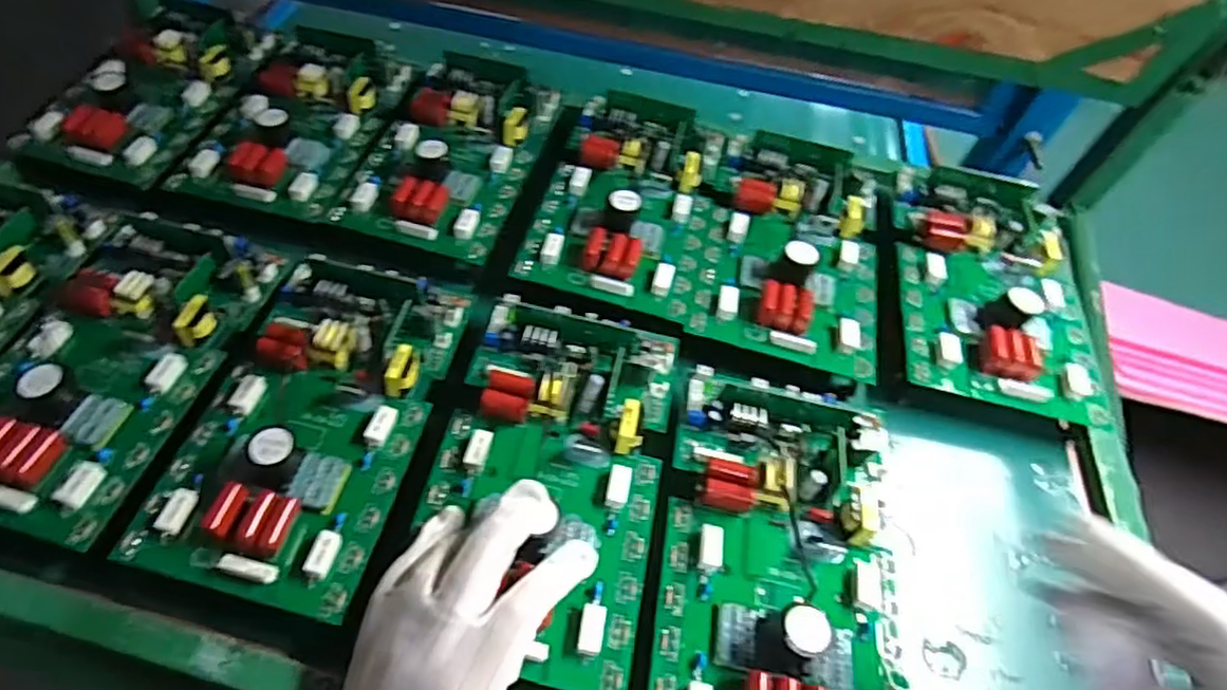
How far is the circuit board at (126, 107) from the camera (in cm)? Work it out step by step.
Opposite edges: (8, 146), (277, 37)
Real size ≈ 24.3 cm
Size in pixels = sqrt((277 - 8)^2 + (146 - 37)^2) = 290 px
Focal length ≈ 700 px
Depth = focal length * real size / size in pixels = 700 * 24.3 / 290 = 58.7 cm
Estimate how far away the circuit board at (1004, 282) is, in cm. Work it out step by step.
Opposite edges: (1004, 176), (1004, 408)
Real size ≈ 16.5 cm
Size in pixels = 408 - 176 = 232 px
Depth = focal length * real size / size in pixels = 700 * 16.5 / 232 = 49.8 cm
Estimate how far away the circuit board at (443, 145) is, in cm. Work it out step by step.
Opposite edges: (480, 56), (385, 248)
Real size ≈ 17.0 cm
Size in pixels = sqrt((480 - 385)^2 + (248 - 56)^2) = 214 px
Depth = focal length * real size / size in pixels = 700 * 17.0 / 214 = 55.6 cm
